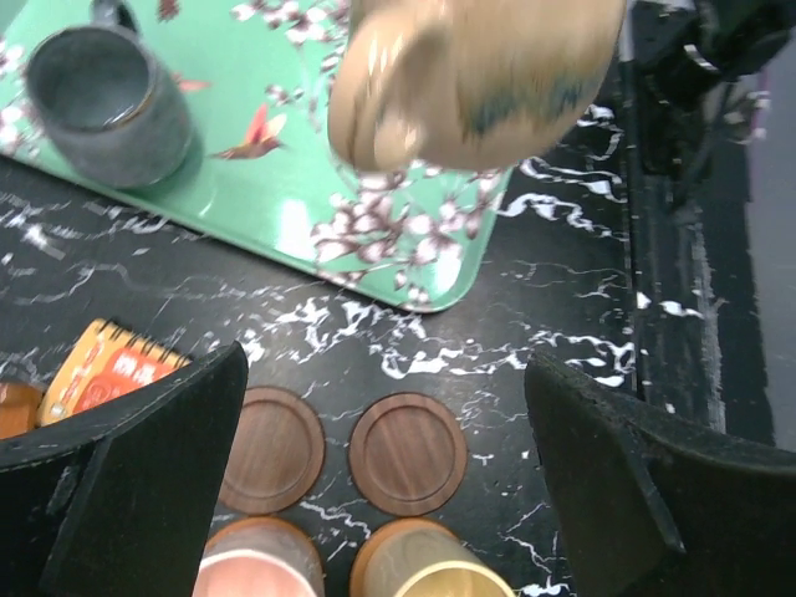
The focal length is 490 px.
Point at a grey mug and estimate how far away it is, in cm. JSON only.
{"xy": [108, 105], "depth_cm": 37.5}
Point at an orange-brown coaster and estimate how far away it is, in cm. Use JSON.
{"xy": [407, 453], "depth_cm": 36.4}
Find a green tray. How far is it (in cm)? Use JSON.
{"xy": [402, 236], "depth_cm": 40.6}
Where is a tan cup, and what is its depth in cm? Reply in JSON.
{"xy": [413, 559], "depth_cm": 27.9}
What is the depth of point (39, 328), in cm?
35.4
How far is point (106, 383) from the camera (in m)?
0.340
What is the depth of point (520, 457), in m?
0.381
